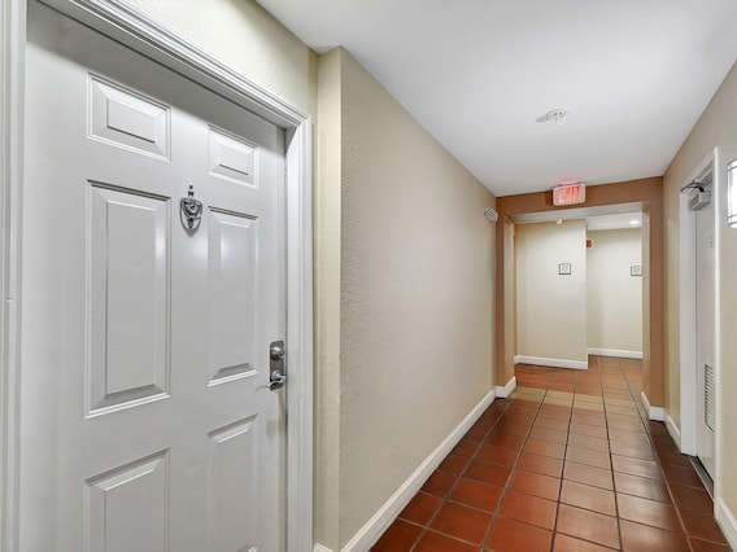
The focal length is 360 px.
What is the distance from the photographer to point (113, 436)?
105 cm

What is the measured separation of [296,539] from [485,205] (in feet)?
11.2

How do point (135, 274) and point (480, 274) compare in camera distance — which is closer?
point (135, 274)

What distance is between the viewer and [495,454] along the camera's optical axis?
9.23ft

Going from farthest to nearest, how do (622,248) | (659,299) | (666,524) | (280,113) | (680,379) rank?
(622,248) > (659,299) > (680,379) > (666,524) > (280,113)

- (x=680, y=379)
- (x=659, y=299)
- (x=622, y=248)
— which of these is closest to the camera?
(x=680, y=379)

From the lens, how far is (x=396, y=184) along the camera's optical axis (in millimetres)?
2113

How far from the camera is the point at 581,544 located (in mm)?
1822

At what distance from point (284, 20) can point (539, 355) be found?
6.09 m

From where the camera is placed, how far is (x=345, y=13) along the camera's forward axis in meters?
1.44

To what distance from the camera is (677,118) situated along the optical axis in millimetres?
2244

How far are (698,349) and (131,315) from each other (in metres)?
3.56

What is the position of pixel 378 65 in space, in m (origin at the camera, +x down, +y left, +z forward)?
(-1.05, -0.05, 1.79)

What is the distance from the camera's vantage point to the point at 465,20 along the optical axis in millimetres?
1455

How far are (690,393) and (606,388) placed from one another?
2.08 meters

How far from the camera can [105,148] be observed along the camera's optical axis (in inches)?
40.8

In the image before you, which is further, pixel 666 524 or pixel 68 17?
pixel 666 524

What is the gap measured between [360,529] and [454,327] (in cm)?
168

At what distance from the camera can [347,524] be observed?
168 cm

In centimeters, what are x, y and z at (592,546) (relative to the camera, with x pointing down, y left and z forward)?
(140, -116, 181)

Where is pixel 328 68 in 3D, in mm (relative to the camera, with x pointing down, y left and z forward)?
(-968, 182, 1669)

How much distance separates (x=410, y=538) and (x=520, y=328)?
4902 millimetres

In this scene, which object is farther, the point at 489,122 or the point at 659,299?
the point at 659,299
